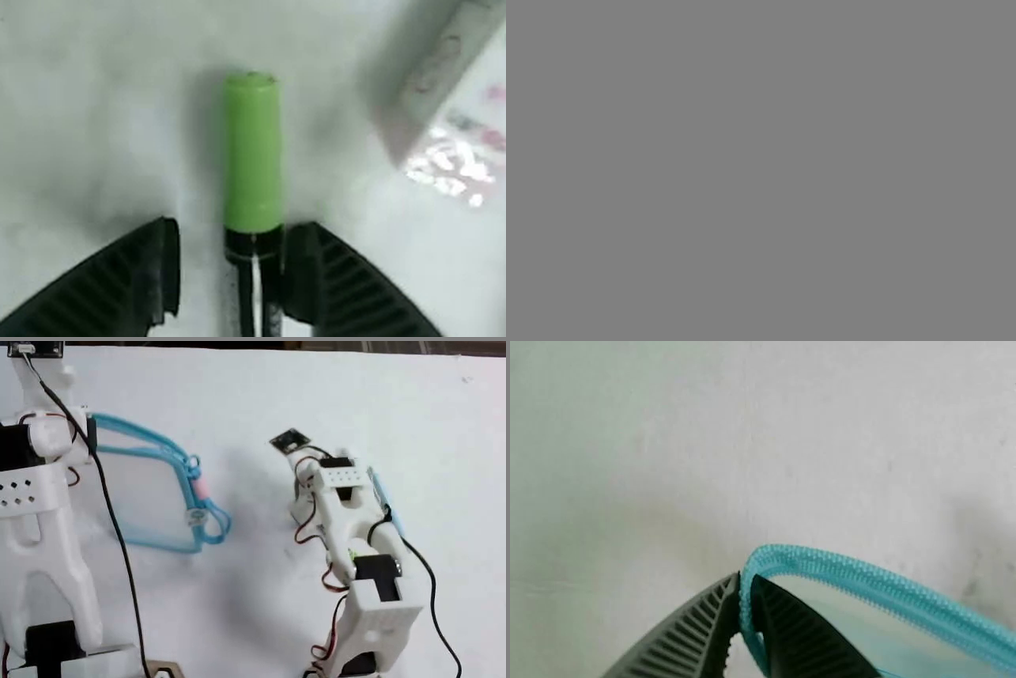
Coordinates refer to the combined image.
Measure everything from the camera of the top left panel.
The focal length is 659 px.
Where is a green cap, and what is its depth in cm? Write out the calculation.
Location: (249, 151)
Endpoints: (251, 72), (254, 233)
Size in the image = sqrt((254 - 251)^2 + (233 - 72)^2) = 161 px
Real size ≈ 3.2 cm
Depth = focal length * real size / size in the image = 659 * 3.2 / 161 = 13.1 cm
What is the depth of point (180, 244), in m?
0.137
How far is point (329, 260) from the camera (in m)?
0.116
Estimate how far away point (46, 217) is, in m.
0.133
